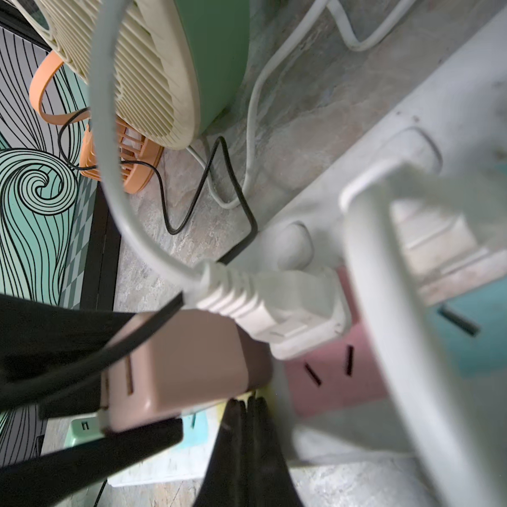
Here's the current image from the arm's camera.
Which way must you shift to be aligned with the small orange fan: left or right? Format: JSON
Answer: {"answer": "left"}
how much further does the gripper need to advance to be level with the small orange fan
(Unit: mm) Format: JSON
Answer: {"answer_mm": 275}
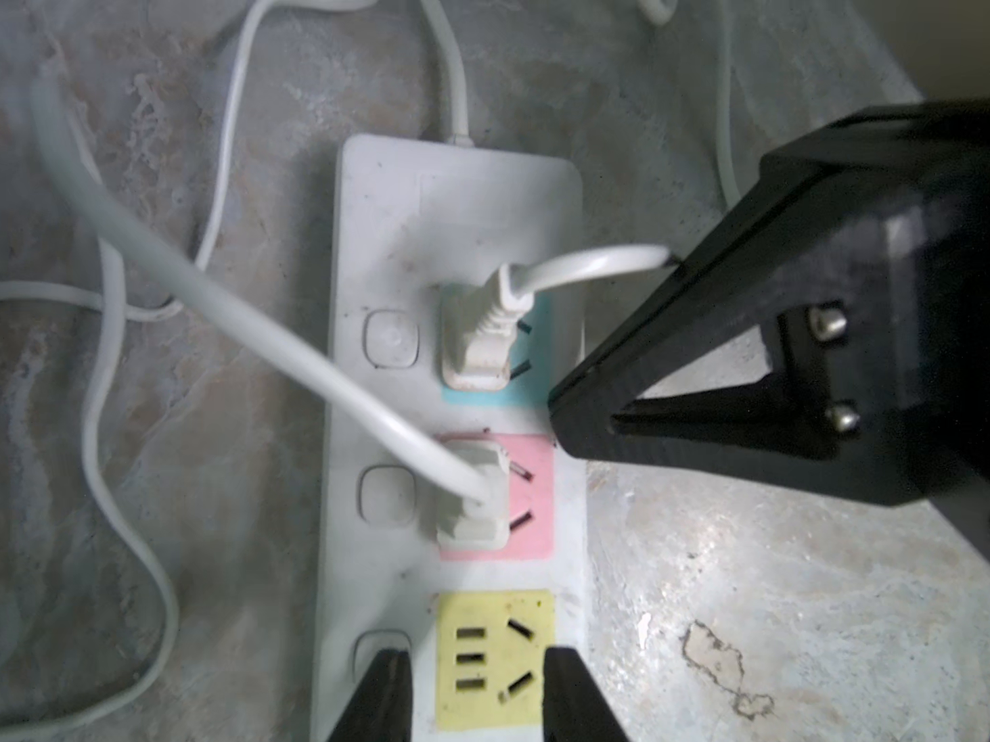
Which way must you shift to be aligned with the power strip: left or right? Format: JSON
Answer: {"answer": "left"}
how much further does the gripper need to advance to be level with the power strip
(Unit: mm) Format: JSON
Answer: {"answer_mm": 88}
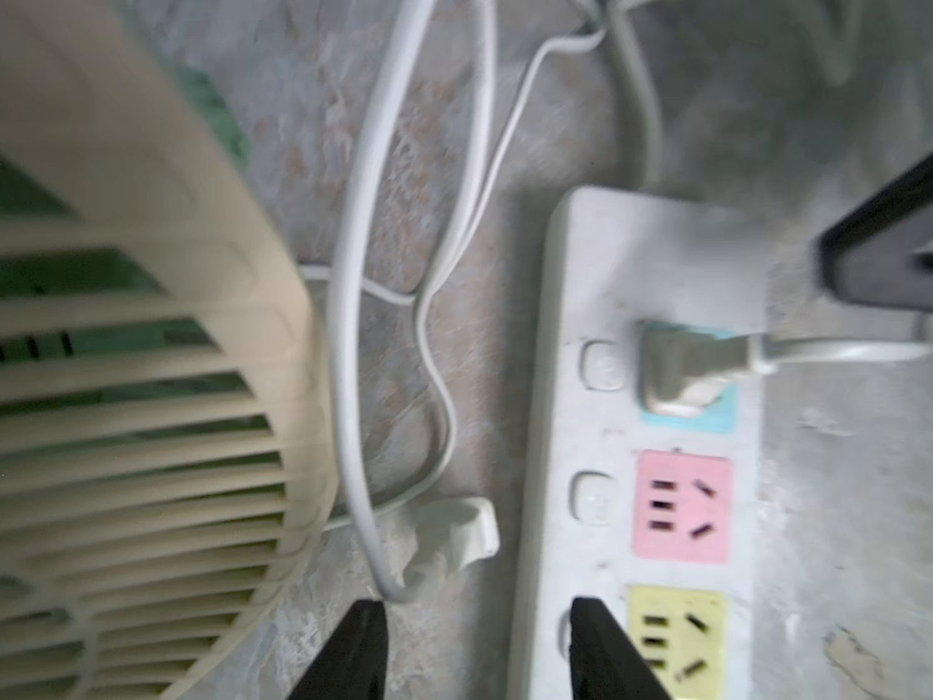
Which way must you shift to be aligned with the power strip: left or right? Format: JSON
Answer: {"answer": "right"}
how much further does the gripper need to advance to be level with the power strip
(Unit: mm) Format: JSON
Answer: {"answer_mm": 49}
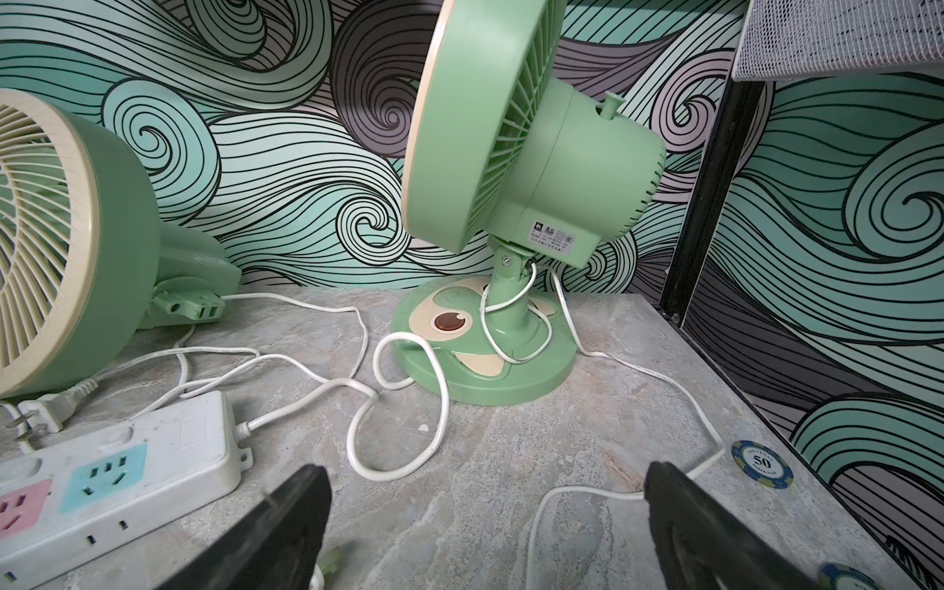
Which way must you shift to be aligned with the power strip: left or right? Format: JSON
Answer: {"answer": "left"}
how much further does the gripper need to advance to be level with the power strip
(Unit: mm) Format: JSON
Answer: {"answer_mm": 71}
